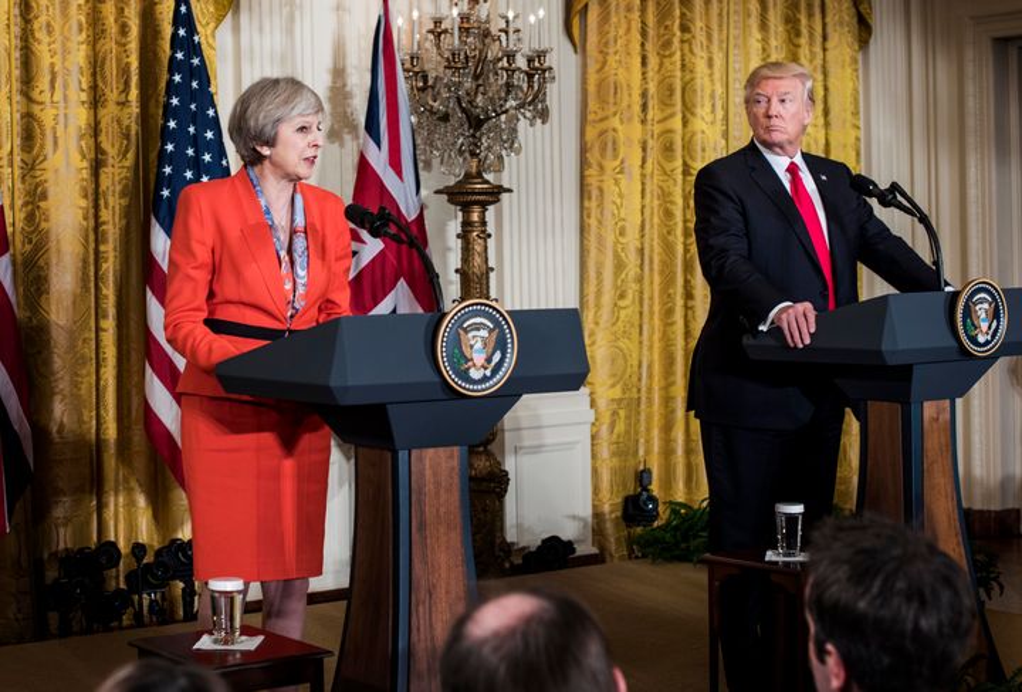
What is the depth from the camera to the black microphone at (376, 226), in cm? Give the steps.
Edges: (345, 216), (409, 231)
True size parallel to the image plane ~ 14.6 cm
Size in pixels = sqrt((409 - 345)**2 + (231 - 216)**2) = 66 px
Focal length ~ 1400 px
Distance from the camera = focal length * true size / size in pixels = 1400 * 14.6 / 66 = 309.7 cm
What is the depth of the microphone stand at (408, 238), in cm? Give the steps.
Edges: (376, 214), (443, 298)
True size parallel to the image plane ~ 23.8 cm
Size in pixels = sqrt((443 - 376)**2 + (298 - 214)**2) = 107 px
Distance from the camera = focal length * true size / size in pixels = 1400 * 23.8 / 107 = 311.4 cm
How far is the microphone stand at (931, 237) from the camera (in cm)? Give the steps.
Edges: (889, 183), (945, 283)
True size parallel to the image plane ~ 30.2 cm
Size in pixels = sqrt((945 - 889)**2 + (283 - 183)**2) = 115 px
Distance from the camera = focal length * true size / size in pixels = 1400 * 30.2 / 115 = 367.7 cm
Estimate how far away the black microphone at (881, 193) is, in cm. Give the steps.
Edges: (852, 186), (920, 209)
True size parallel to the image plane ~ 19.4 cm
Size in pixels = sqrt((920 - 852)**2 + (209 - 186)**2) = 72 px
Distance from the camera = focal length * true size / size in pixels = 1400 * 19.4 / 72 = 377.2 cm
